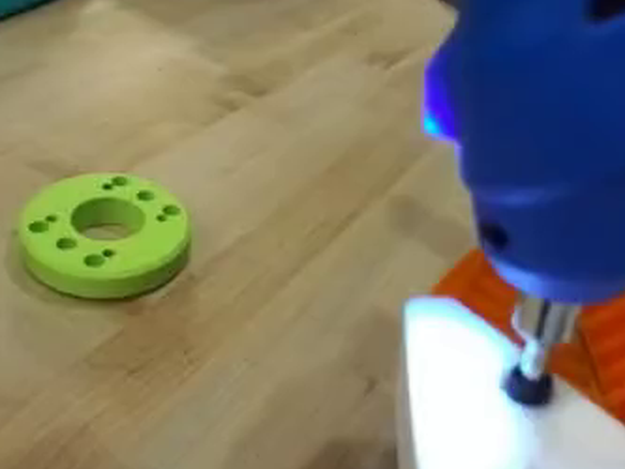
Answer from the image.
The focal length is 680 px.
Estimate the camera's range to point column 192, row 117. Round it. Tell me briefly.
Close to 52 centimetres.

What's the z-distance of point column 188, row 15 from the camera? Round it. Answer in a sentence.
It's about 65 centimetres away.

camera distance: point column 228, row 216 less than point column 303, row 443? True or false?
false

